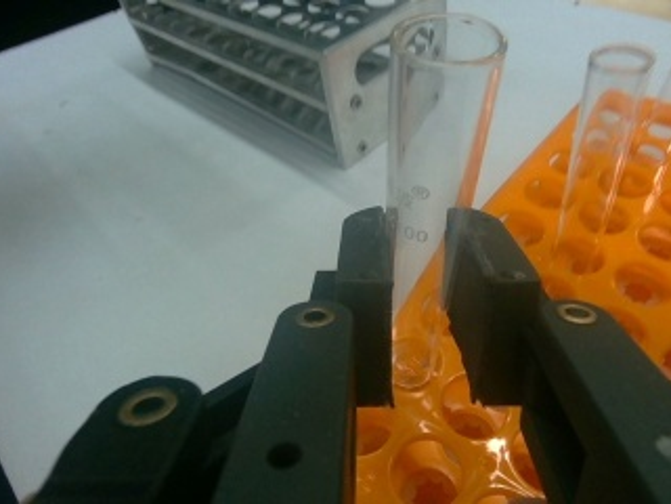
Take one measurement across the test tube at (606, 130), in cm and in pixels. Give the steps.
Physical size ~ 7.2 cm
Edges: (580, 274), (623, 45)
Apparent size = sqrt((623 - 580)**2 + (274 - 45)**2) = 233 px
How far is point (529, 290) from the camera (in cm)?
7.6
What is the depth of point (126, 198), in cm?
27.8
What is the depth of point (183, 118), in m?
0.33
